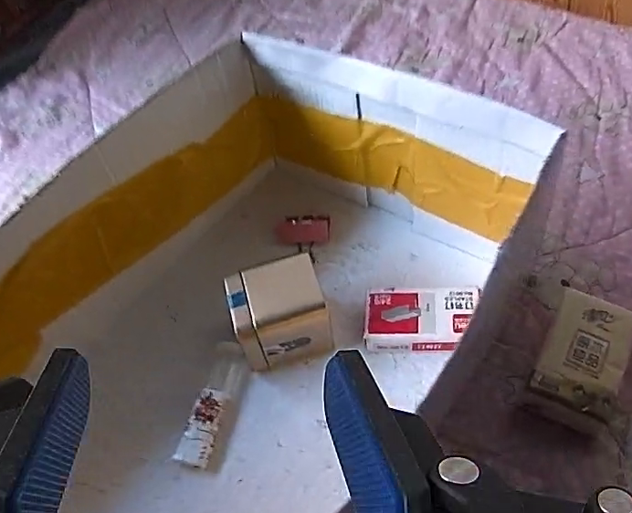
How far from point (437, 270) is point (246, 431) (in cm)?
15.6

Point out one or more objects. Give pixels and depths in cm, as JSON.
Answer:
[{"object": "pink quilted bed", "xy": [389, 27], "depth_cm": 55.4}]

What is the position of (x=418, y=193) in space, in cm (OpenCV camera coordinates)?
(6.6, -3.9, 35.5)

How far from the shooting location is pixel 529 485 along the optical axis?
0.266 m

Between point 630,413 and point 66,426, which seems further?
point 630,413

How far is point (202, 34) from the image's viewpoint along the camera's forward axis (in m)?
0.603

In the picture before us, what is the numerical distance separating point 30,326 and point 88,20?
49.6cm

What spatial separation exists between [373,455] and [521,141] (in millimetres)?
226

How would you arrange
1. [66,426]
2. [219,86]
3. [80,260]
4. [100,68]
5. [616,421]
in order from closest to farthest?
[66,426] < [616,421] < [80,260] < [219,86] < [100,68]

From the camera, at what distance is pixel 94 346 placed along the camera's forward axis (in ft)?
1.152

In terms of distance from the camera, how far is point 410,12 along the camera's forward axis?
1.862 feet

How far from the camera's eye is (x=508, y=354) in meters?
0.316

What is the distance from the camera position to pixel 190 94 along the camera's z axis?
33.6 cm

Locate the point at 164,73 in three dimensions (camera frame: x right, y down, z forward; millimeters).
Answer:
(-157, -195, 559)

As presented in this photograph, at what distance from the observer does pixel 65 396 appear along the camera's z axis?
0.098m

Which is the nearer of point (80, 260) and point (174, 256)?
point (80, 260)

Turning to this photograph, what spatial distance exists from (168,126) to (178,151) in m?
0.020

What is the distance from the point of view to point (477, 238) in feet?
1.144
